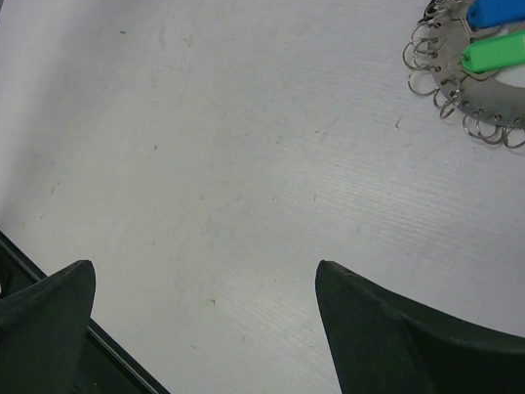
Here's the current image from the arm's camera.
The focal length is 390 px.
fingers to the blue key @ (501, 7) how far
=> About 0.285 metres.
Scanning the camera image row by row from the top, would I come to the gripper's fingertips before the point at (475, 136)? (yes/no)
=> No.
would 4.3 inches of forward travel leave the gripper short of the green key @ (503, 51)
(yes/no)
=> Yes.
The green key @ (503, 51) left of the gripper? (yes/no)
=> No.
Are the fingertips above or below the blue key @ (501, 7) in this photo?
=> Below.
